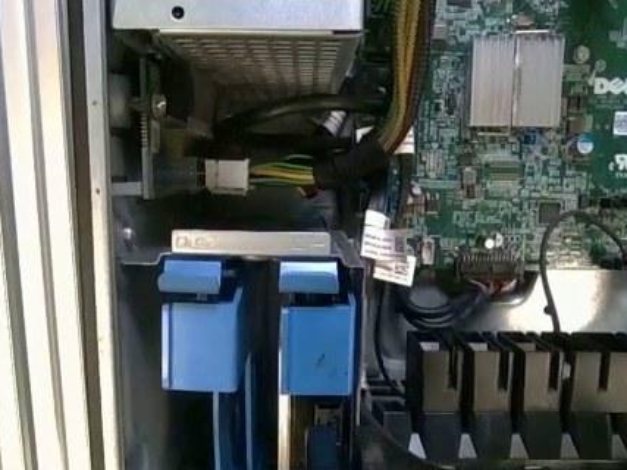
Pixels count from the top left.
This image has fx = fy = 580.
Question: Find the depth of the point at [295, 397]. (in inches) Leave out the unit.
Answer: 6.8

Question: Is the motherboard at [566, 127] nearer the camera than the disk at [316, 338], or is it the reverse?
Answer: disk

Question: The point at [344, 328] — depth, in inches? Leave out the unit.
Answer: 6.5

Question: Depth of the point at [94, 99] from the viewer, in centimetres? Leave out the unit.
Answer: 14.4

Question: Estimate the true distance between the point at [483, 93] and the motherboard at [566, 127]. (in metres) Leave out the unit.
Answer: 0.048

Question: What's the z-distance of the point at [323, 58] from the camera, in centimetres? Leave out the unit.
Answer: 17.7

